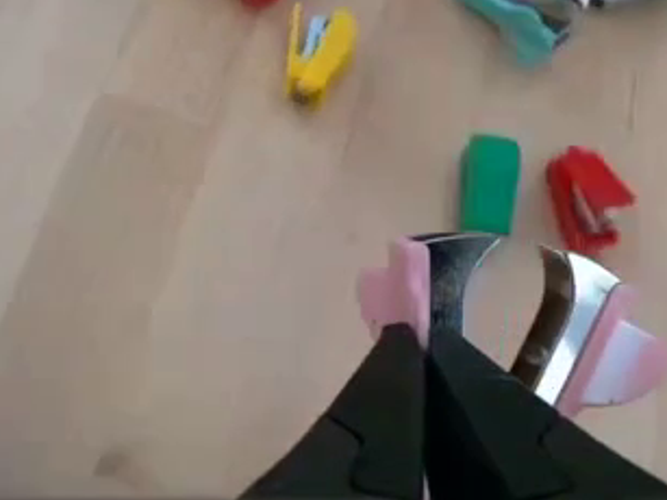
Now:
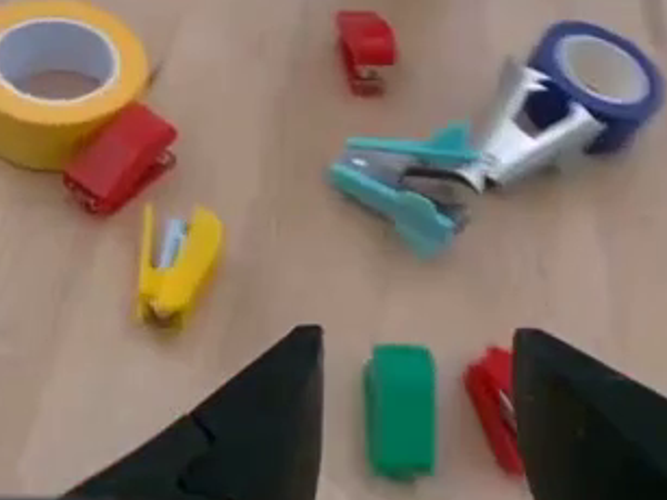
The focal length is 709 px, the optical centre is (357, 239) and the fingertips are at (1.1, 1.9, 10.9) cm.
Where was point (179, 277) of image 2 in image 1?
[319, 64]
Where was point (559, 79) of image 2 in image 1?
out of view
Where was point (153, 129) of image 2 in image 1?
out of view
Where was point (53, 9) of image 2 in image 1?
out of view
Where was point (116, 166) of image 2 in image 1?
out of view
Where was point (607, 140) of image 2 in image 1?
out of view
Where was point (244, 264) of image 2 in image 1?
[372, 57]
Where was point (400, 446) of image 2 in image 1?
[484, 216]
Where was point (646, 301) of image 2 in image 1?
out of view
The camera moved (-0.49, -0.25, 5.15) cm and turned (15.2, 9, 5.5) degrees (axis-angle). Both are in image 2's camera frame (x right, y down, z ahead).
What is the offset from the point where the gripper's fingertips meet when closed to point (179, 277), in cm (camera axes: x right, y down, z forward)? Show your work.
In image 1: (319, 64)
Lens distortion: small
Corrected for the turn = (319, 64) rotated by (-15.2, -9, -5.5) degrees = (200, 264)
Disparity in x = 200 - 179 = 21 px
Pixels from centre = 200 - 357 = -157 px
Depth = (focal length × move right - pixels from centre × move ahead) / disparity = (709 × (-0.49) - (-157) × 5.15) / 21 = (-347.41 - (-808.55)) / 21 = 461.14 / 21 = 22.0 cm
Right of the camera = (x - centre x) × depth / focal length = (179 - 357) × 22.0 / 709 = -5.5 cm
Down from the camera = (y - centre y) × depth / focal length = (277 - 239) × 22.0 / 709 = 1.2 cm
From the fingertips = (right, down, depth) - fingertips = (-5.5, 1.2, 22.0) - (1.1, 1.9, 10.9) = (-6.6, -0.7, 11.1) cm
Would the fingertips close on that exact spot? no
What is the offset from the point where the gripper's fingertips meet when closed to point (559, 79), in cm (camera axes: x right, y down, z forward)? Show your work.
In image 1: out of view, so can't triangulate
Estimated depth ≈ 30.3 cm
Right of the camera = (x - centre x) × depth / focal length = (559 - 357) × 30.3 / 709 = 8.6 cm
Down from the camera = (y - centre y) × depth / focal length = (79 - 239) × 30.3 / 709 = -6.8 cm
From the fingertips = (right, down, depth) - fingertips = (8.6, -6.8, 30.3) - (1.1, 1.9, 10.9) = (7.5, -8.7, 19.4) cm
Would the fingertips close on that exact spot? no
